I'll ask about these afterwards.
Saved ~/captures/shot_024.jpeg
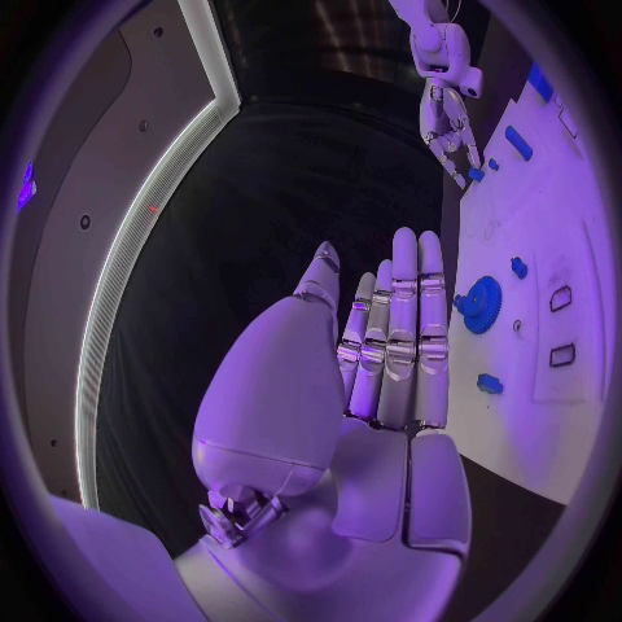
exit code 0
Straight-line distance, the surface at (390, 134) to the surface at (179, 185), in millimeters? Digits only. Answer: 1309
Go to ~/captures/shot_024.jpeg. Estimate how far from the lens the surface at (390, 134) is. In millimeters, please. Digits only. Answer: 660
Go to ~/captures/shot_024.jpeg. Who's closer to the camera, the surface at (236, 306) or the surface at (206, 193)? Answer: surface at (236, 306)
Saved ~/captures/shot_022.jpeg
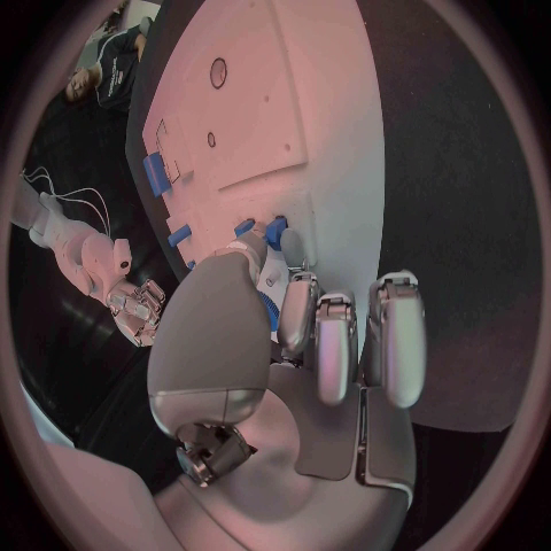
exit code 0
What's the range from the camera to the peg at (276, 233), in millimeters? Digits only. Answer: 122
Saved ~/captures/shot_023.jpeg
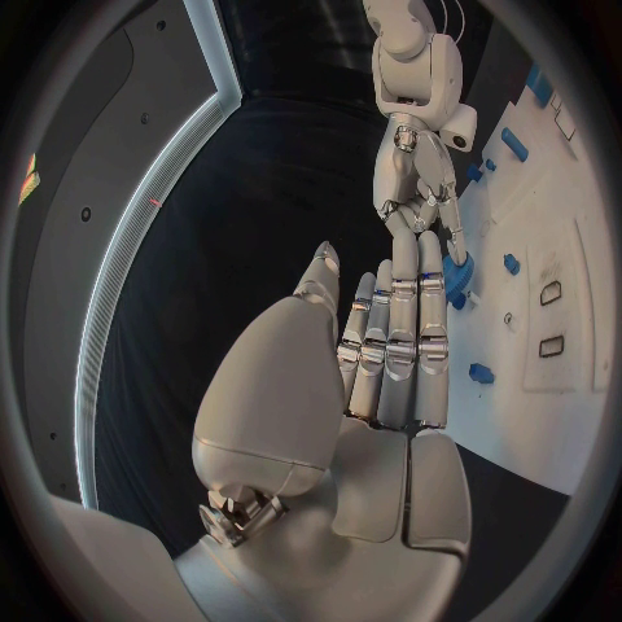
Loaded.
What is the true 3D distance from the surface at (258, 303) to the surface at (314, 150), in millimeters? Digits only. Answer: 617
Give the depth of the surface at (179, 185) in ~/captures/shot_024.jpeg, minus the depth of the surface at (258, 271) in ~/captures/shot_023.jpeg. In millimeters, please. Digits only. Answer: 235
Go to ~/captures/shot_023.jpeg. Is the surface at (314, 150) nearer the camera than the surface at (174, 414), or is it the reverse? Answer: surface at (174, 414)
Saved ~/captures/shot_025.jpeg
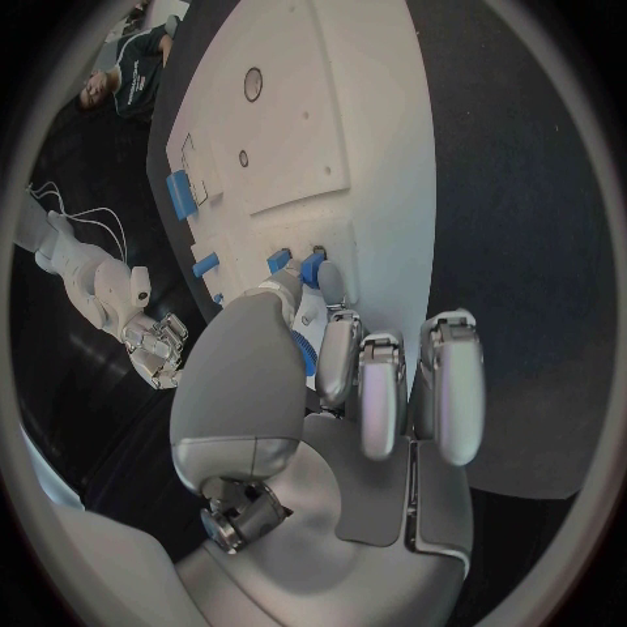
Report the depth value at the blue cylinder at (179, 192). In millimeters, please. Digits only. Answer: 188
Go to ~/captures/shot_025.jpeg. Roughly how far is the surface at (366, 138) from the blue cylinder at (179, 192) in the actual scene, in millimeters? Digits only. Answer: 262
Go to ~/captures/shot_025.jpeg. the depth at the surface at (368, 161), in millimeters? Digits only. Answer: 86
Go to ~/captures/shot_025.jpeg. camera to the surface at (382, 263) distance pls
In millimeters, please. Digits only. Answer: 115
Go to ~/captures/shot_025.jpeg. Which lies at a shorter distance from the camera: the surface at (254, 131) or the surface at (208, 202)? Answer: surface at (254, 131)
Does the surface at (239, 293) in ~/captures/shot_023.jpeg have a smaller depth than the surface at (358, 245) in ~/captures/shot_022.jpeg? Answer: No.
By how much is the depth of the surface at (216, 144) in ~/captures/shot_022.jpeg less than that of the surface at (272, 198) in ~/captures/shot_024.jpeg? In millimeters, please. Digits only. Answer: 545
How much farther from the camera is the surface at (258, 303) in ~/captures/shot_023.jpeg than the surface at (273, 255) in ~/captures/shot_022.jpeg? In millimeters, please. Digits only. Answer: 434
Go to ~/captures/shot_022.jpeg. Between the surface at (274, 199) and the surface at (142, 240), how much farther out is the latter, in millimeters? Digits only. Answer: 618
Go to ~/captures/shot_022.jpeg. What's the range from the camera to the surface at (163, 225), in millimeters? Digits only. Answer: 351
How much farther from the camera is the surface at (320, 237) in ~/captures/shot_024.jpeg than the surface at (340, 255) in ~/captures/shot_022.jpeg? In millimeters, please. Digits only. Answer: 479
